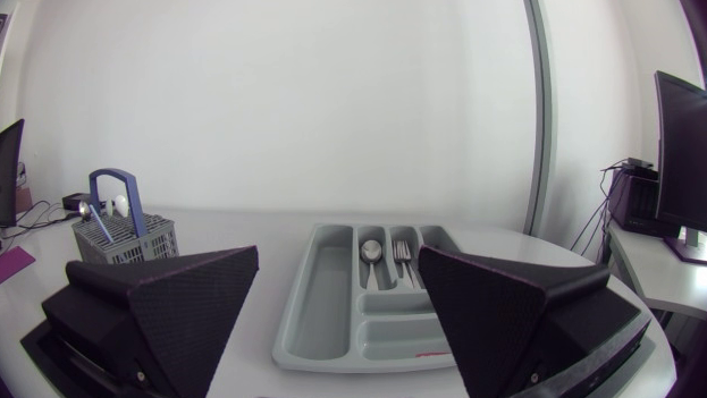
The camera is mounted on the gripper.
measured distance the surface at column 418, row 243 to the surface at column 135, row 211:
49.1 cm
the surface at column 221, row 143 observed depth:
75.3 cm
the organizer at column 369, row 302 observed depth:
32.9 cm
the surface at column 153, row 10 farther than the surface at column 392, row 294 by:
25.9 cm
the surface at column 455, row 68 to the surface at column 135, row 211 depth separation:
44.9 cm
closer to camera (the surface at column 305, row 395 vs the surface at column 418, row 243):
the surface at column 305, row 395
